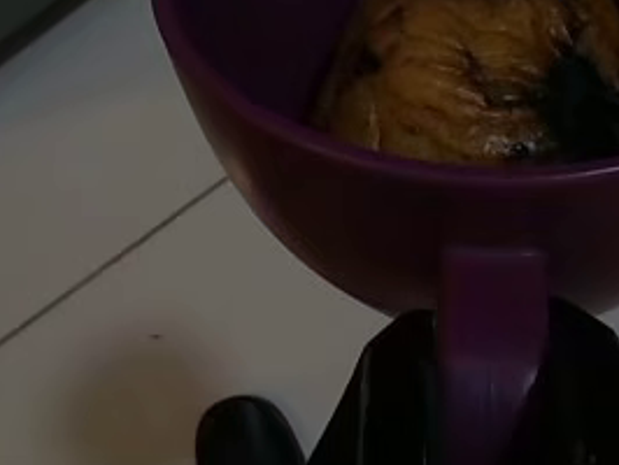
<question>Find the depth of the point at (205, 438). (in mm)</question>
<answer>Roughly 623 mm.</answer>
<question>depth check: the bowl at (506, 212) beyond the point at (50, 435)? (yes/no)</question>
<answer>No.</answer>
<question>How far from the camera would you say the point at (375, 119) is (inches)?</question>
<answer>5.3 in, roughly.</answer>
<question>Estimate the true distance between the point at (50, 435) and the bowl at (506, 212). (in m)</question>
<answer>The distance is about 0.612 m.</answer>
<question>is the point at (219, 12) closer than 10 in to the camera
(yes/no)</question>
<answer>Yes.</answer>
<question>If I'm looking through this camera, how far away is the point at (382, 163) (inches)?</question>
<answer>Approximately 3.6 in.</answer>
